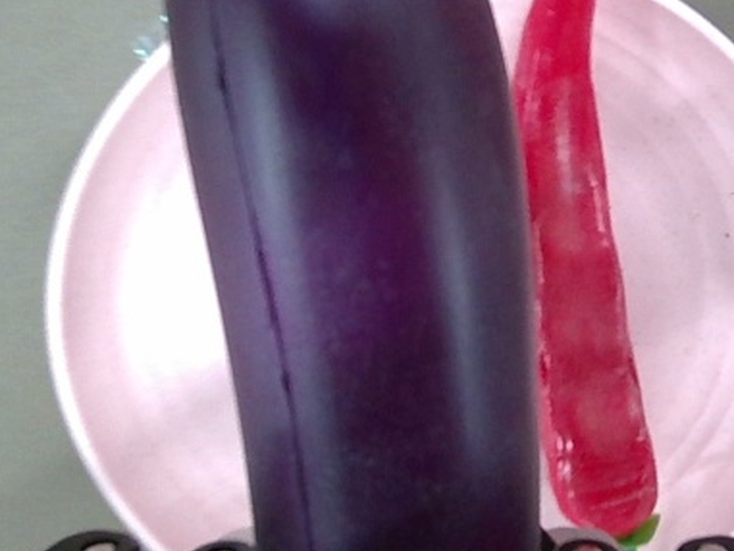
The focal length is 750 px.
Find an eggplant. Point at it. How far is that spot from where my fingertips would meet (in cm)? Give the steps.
Where the fingertips would meet: at (431, 495), depth: about 16.4 cm
Eggplant: at (357, 224), depth: about 7.2 cm
Ahead = object depth - fingertip depth = 7.2 - 16.4 = -9.2 cm
Right of the fingertips: about -0.1 cm
Down from the fingertips: about -6.1 cm
Straight-line distance = sqrt(ahead^2 + right^2 + down^2) = sqrt((-9.2)^2 + (-0.1)^2 + (-6.1)^2) = 11.0 cm
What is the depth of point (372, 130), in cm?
7.2
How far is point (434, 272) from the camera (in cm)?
7.6
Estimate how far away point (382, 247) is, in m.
0.073
